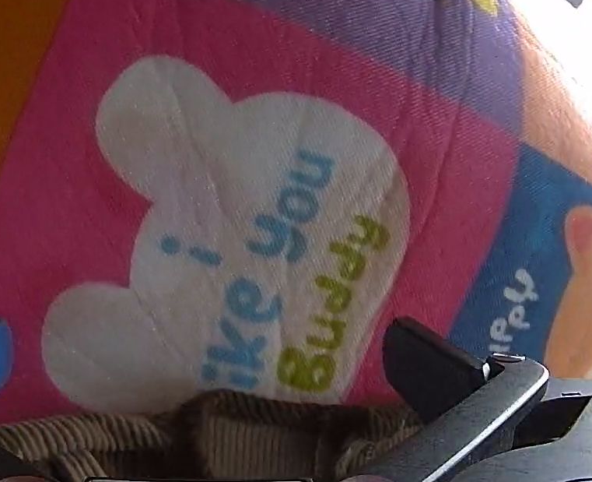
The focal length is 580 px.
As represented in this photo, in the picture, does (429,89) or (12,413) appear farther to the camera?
(429,89)

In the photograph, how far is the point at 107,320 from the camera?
19.9cm

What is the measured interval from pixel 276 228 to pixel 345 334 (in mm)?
51

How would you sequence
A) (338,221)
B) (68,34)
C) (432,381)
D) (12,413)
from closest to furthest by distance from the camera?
1. (432,381)
2. (12,413)
3. (68,34)
4. (338,221)

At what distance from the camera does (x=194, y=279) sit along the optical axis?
0.213 m

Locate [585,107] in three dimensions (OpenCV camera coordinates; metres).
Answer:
(0.183, -0.077, 0.325)

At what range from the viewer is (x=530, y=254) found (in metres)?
0.266

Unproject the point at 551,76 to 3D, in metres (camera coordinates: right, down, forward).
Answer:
(0.152, -0.090, 0.309)

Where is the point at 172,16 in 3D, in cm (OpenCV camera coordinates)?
(-4.7, -8.8, 21.5)

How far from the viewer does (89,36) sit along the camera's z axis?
0.666ft

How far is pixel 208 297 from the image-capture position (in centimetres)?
21.4

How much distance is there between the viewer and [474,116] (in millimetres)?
261

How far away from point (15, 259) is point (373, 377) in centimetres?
14.6

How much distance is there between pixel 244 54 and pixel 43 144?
0.086 meters

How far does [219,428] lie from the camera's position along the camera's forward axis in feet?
0.662

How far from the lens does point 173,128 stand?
21.2 cm

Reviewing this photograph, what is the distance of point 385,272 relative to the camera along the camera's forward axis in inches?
9.37

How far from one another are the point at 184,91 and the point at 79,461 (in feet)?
0.456

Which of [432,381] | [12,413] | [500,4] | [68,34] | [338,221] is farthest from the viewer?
[500,4]

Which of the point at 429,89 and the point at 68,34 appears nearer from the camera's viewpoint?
the point at 68,34

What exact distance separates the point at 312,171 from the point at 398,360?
0.107m

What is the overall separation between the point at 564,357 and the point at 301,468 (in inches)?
5.86
